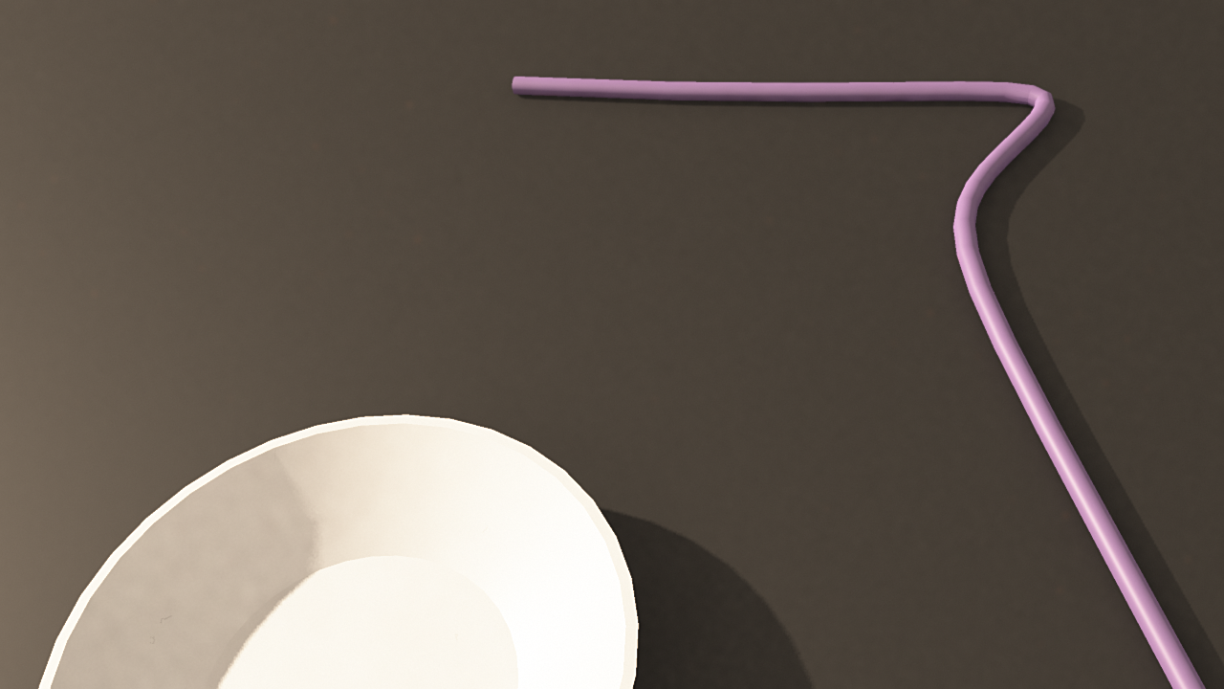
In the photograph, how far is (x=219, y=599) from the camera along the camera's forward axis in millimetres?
364

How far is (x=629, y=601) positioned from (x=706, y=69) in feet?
0.789

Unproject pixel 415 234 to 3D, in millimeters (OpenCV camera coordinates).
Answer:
(-67, -37, 463)

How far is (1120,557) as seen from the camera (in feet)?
1.096

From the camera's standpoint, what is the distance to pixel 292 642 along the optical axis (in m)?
0.356

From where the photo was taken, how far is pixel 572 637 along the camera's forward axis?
1.096 ft

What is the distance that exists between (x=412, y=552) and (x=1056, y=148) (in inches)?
9.63

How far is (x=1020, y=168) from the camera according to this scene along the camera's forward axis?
1.444 feet

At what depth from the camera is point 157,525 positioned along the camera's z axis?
1.195 feet

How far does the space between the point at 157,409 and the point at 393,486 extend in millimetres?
100

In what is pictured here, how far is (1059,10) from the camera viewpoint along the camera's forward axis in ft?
1.615

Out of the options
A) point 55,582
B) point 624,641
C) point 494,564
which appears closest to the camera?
point 624,641

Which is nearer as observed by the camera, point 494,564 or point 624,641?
point 624,641

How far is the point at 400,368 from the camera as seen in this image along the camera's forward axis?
422 millimetres

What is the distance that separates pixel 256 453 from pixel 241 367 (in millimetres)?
65

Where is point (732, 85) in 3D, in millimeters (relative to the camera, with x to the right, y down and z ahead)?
(42, -92, 481)

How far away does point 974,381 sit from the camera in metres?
0.385

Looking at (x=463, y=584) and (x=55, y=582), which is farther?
(x=55, y=582)

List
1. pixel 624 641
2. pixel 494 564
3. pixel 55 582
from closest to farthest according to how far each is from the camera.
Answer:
pixel 624 641 → pixel 494 564 → pixel 55 582

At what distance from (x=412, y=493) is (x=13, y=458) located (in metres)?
0.140

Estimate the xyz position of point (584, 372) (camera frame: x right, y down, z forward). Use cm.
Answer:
(-0.8, 0.9, 41.0)

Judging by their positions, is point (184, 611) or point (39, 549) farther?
point (39, 549)
